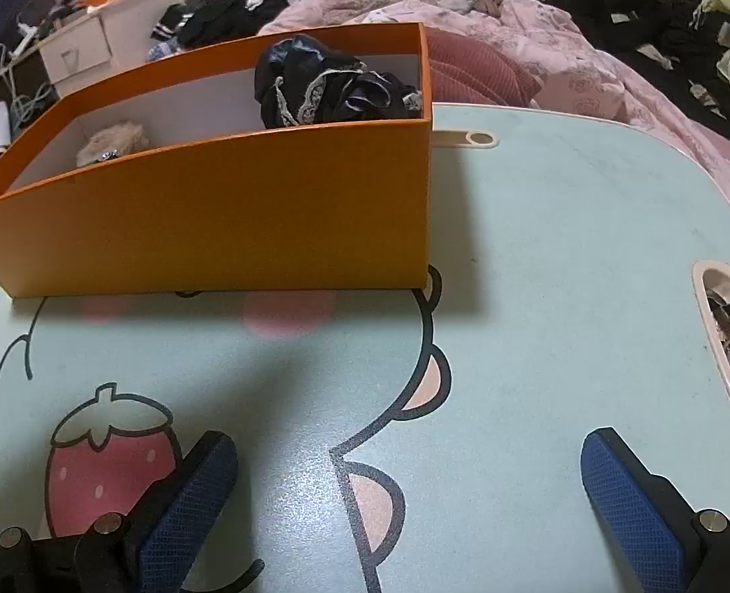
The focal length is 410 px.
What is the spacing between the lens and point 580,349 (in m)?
0.124

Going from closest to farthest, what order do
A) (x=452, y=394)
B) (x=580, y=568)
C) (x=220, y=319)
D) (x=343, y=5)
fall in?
(x=580, y=568) < (x=452, y=394) < (x=220, y=319) < (x=343, y=5)

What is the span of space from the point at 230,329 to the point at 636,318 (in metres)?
0.153

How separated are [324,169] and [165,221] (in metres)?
0.058

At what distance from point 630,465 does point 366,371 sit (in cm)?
8.4

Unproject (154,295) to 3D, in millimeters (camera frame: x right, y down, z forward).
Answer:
(-94, -2, 166)

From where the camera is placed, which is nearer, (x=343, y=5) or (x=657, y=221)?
(x=657, y=221)

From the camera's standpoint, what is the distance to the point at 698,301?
0.423 feet

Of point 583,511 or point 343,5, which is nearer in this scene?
point 583,511

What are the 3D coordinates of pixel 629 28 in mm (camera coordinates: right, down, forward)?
(658, -718, 732)

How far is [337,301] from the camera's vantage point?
0.151 m

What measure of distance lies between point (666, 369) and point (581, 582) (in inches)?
3.12

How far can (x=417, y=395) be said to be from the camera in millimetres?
122

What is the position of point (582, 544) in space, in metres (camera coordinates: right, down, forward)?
(0.057, 0.067, 0.084)

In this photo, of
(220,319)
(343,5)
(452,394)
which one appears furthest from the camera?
(343,5)

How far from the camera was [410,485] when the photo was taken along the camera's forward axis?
4.10 inches

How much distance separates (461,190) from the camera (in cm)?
18.7

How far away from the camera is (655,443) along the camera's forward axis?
0.322ft

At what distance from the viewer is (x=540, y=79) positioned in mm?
450

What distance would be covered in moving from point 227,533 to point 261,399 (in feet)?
0.147

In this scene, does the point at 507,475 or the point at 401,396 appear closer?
the point at 507,475

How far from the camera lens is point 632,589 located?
7.2 centimetres

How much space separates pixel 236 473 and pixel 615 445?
106mm
